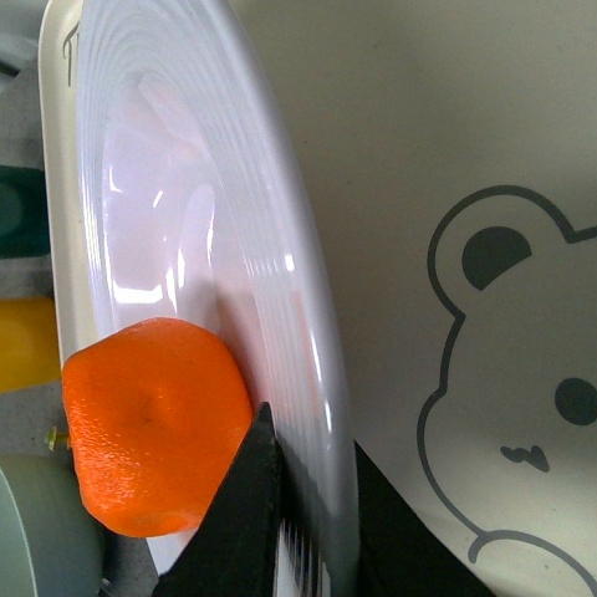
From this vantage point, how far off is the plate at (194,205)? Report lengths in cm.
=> 16.2 cm
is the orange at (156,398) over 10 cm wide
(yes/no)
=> no
